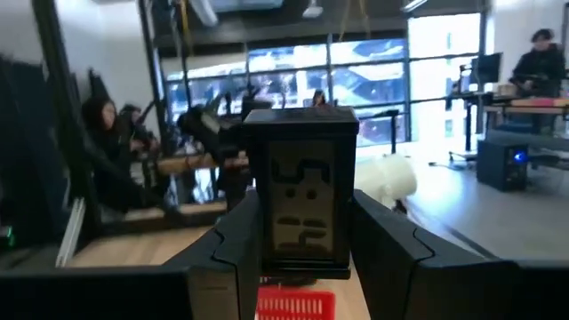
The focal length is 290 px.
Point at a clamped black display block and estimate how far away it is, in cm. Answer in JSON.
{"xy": [300, 139], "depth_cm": 8.9}
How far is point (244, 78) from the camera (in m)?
4.233
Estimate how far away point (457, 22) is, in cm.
416.8
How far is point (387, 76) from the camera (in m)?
4.264
